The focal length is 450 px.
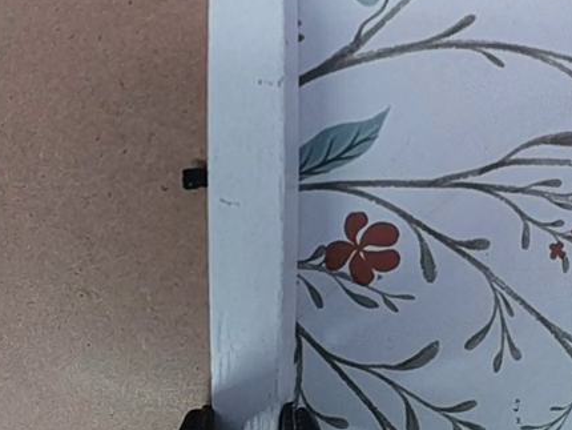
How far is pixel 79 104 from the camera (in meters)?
0.10

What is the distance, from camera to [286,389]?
8.8 centimetres

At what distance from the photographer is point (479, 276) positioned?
9.1 cm

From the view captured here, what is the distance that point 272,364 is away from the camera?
8.4cm

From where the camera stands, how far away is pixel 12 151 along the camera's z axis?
0.10 meters

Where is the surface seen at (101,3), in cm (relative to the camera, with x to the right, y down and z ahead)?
(-4.3, -5.0, 9.3)

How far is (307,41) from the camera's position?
0.304 ft

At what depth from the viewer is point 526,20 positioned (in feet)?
0.27

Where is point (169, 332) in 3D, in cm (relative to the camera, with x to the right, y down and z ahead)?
(-2.6, 2.7, 9.9)

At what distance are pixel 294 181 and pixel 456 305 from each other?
0.146ft

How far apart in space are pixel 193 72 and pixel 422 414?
9.3 cm

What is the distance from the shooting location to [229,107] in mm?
81

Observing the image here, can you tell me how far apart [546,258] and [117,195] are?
96 millimetres

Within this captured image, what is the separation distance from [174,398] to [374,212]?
6.4 cm

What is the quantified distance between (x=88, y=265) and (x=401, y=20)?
3.56 inches

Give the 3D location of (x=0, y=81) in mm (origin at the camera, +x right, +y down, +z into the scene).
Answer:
(-76, -35, 100)

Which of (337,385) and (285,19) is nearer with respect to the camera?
(285,19)

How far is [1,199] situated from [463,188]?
113mm

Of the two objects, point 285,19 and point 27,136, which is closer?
point 285,19

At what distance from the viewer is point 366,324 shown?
98mm
